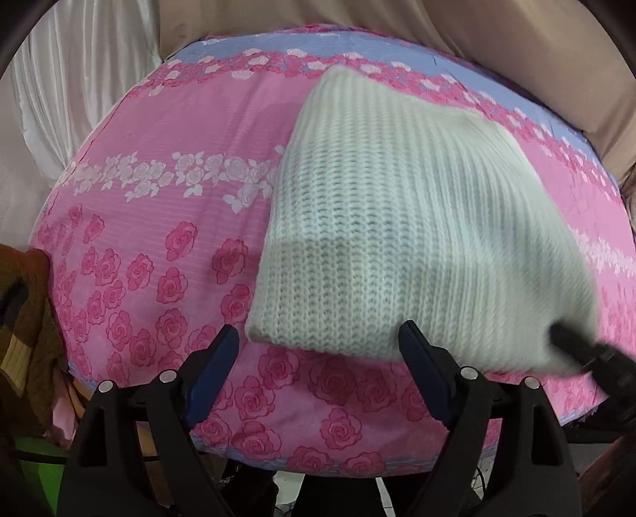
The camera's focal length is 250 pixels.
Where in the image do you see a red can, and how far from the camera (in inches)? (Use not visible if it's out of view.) not visible
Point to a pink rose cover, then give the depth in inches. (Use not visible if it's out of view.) (159, 239), 7.4 in
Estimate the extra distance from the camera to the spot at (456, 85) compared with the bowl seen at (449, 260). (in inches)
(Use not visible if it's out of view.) not visible
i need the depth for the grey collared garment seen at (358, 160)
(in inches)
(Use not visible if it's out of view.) not visible
